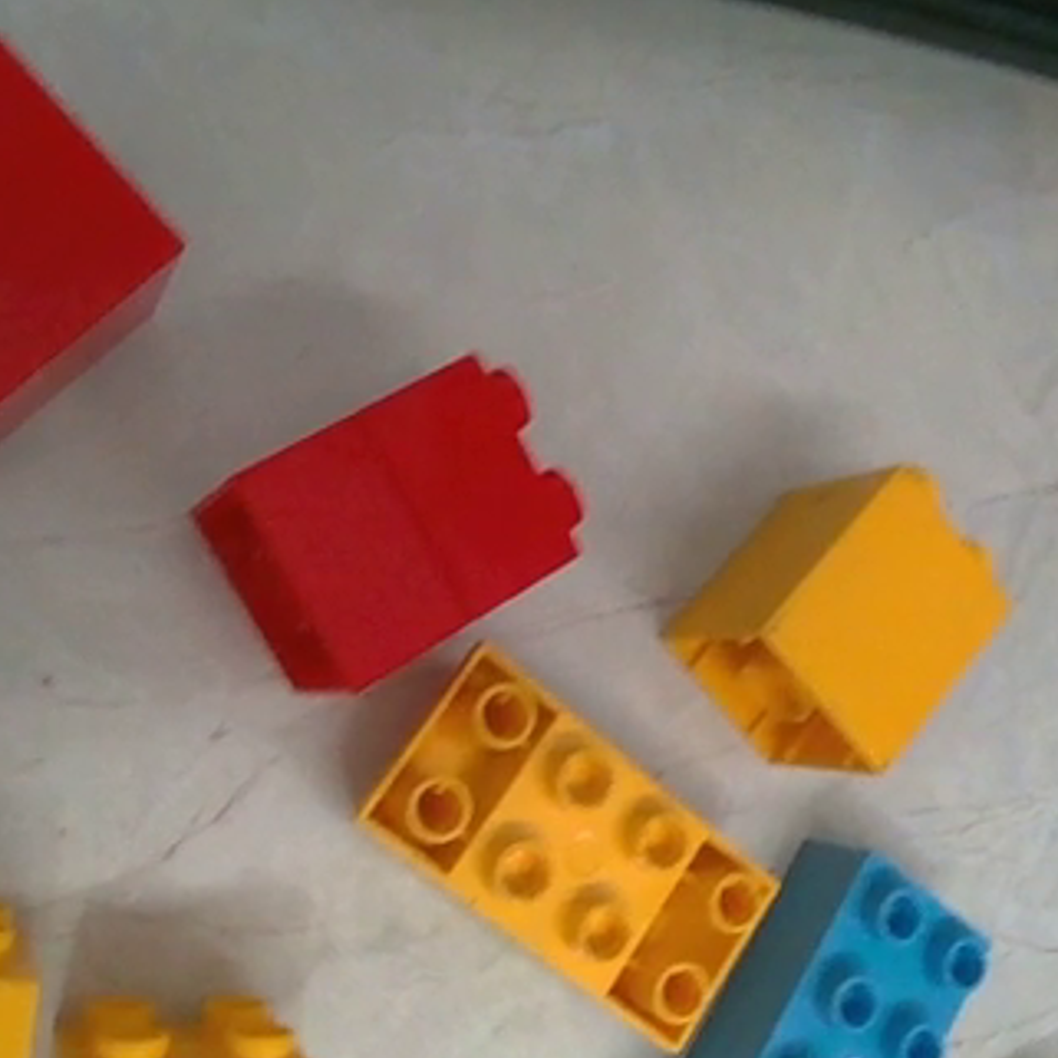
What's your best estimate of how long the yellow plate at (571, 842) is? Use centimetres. It's about 6.2 cm long.
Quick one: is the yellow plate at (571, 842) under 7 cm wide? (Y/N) Y
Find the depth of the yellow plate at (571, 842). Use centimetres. Estimated at 19.1 cm.
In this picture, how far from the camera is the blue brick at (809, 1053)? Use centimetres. Estimated at 20.7 cm.
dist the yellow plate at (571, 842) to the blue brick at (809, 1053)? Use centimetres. They're about 5.5 cm apart.
